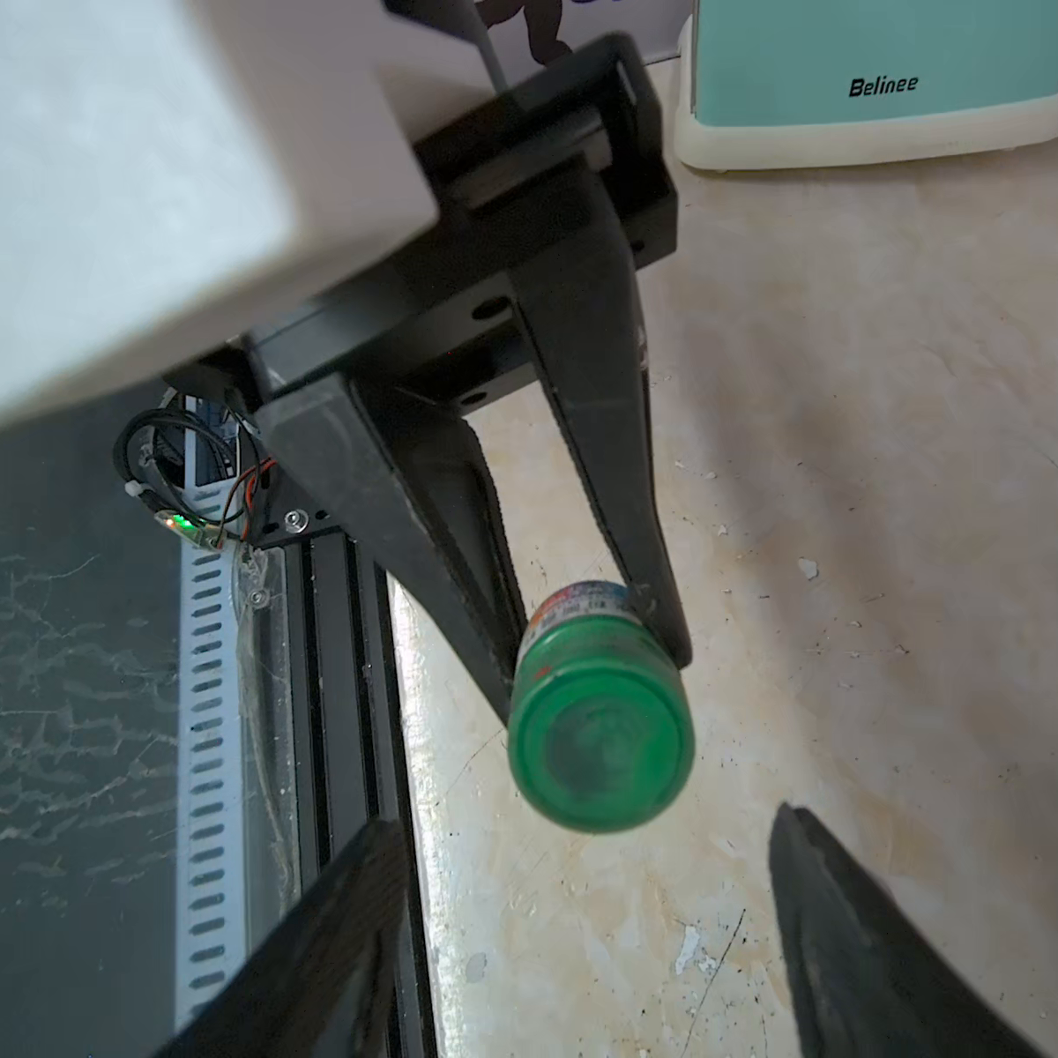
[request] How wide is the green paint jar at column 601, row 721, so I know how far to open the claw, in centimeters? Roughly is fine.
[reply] 3
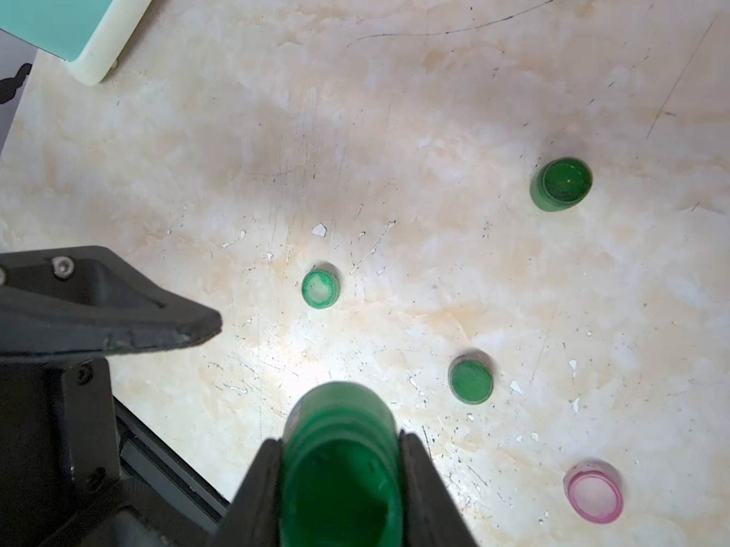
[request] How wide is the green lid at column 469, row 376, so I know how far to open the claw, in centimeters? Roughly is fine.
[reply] 3
